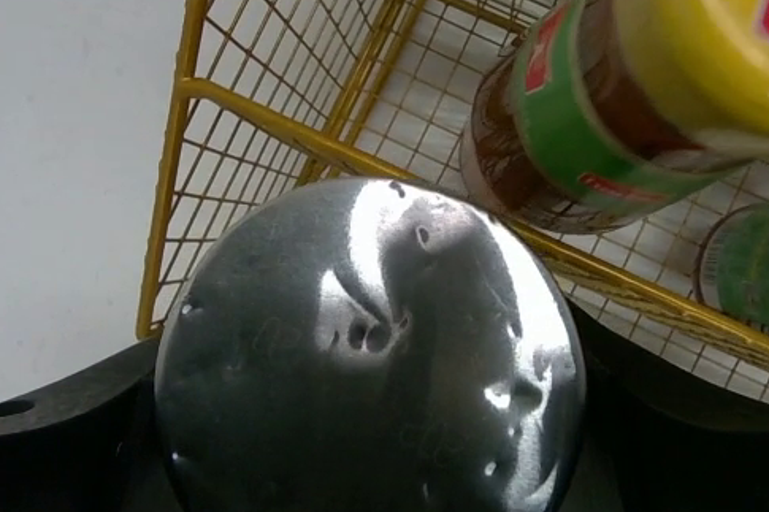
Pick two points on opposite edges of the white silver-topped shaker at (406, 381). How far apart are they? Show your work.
Actual span ≈ 5.8 cm
Edge pixels: (156, 381), (585, 381)
Span in pixels = 585 − 156 = 429 px
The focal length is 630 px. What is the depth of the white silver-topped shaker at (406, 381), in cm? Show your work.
Distance from the camera = focal length × actual span ÷ span in pixels = 630 × 5.8 ÷ 429 = 8.5 cm
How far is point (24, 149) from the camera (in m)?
0.301
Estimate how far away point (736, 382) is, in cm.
26.0
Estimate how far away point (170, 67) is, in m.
0.295
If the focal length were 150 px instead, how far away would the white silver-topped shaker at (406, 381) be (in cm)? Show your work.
Distance from the camera = focal length × actual span ÷ span in pixels = 150 × 5.8 ÷ 429 = 2.0 cm
